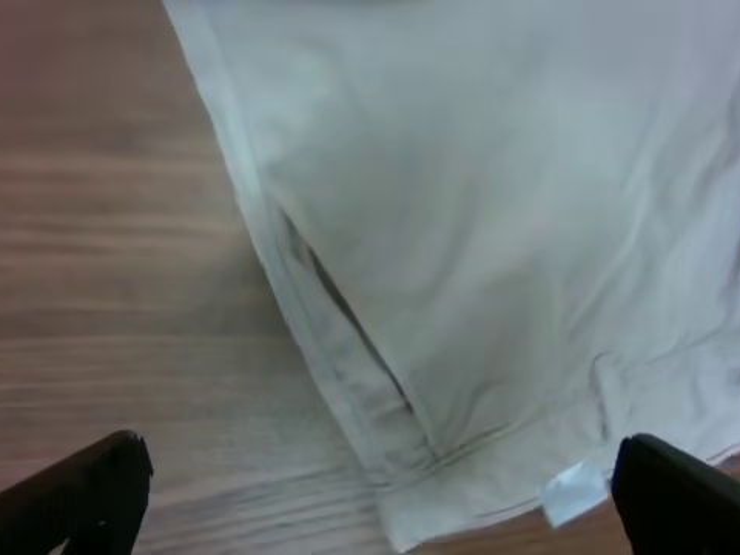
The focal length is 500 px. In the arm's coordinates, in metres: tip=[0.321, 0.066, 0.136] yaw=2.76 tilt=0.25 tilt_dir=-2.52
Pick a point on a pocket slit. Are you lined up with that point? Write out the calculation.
Pocket slit: at (330, 287)
Spot straight below the gripper: (339, 281)
Error right in the image ≈ -0.004 m
Error up in the image ≈ -0.003 m
Image right, in the arm's axes = (cos(yaw), sin(yaw)) = (cos(2.76), sin(2.76)) = (-0.928, 0.372)
Image up, in the arm's axes = (-sin(yaw), cos(yaw)) = (-0.372, -0.928)
Move = error right × image right + error up × image up = -0.004 × (-0.928, 0.372) + (-0.003) × (-0.372, -0.928) = (0.005, 0.001) m
Goal = tip + move = (0.321, 0.066) + (0.005, 0.001) = (0.326, 0.067) m
Distance to move = √(0.005² + 0.001²) = 0.005 m
Lined up (within 0.02 m)? 0.005 < 0.02, so yes
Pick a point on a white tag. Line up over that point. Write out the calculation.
White tag: at (569, 494)
Spot straight below the gripper: (339, 281)
Error right in the image ≈ 0.126 m
Error up in the image ≈ -0.123 m
Image right, in the arm's axes = (cos(yaw), sin(yaw)) = (cos(2.76), sin(2.76)) = (-0.928, 0.372)
Image up, in the arm's axes = (-sin(yaw), cos(yaw)) = (-0.372, -0.928)
Move = error right × image right + error up × image up = 0.126 × (-0.928, 0.372) + (-0.123) × (-0.372, -0.928) = (-0.071, 0.161) m
Goal = tip + move = (0.321, 0.066) + (-0.071, 0.161) = (0.250, 0.227) m
Distance to move = √((-0.071)² + 0.161²) = 0.176 m
Already lined up (within 0.02 m)? 0.176 ≥ 0.02, so no
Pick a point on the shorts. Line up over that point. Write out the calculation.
Shorts: at (540, 202)
Spot straight below the gripper: (339, 281)
Error right in the image ≈ 0.098 m
Error up in the image ≈ 0.037 m
Image right, in the arm's axes = (cos(yaw), sin(yaw)) = (cos(2.76), sin(2.76)) = (-0.928, 0.372)
Image up, in the arm's axes = (-sin(yaw), cos(yaw)) = (-0.372, -0.928)
Move = error right × image right + error up × image up = 0.098 × (-0.928, 0.372) + 0.037 × (-0.372, -0.928) = (-0.105, 0.002) m
Goal = tip + move = (0.321, 0.066) + (-0.105, 0.002) = (0.216, 0.068) m
Distance to move = √((-0.105)² + 0.002²) = 0.105 m
Already lined up (within 0.02 m)? 0.105 ≥ 0.02, so no
